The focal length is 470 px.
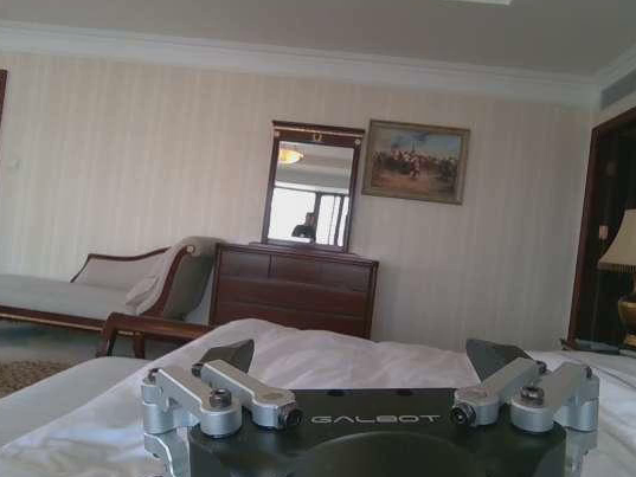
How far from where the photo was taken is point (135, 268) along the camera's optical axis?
3.62 m

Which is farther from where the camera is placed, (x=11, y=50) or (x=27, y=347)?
(x=11, y=50)

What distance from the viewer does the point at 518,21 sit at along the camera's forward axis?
9.221 ft

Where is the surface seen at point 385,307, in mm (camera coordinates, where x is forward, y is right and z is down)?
(3563, 518, 526)

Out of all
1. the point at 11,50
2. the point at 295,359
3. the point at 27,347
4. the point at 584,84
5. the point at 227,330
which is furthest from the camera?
the point at 11,50

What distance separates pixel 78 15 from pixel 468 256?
3.41 m

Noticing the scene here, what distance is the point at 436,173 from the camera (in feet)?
11.63

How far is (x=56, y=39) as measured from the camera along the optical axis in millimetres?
3790

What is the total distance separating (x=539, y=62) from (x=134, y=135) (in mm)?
3100

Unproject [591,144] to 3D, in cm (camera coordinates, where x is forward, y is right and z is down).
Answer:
(335.9, 201.6, -68.9)

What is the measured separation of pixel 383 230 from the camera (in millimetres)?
3577

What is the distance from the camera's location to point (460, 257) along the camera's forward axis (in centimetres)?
352.4

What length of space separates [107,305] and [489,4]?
117.00 inches

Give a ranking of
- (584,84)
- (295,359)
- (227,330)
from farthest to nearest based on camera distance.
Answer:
(584,84)
(227,330)
(295,359)

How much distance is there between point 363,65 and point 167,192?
1812 millimetres

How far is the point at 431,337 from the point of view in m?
3.53

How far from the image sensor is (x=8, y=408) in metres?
1.18

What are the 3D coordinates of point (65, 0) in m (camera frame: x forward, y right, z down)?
(3.290, -1.740, -1.645)

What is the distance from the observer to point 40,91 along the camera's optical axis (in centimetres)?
379.4

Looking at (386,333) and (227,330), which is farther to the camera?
(386,333)

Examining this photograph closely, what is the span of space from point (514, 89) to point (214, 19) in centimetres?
226.1

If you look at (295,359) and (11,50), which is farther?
(11,50)

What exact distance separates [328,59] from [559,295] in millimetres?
2522
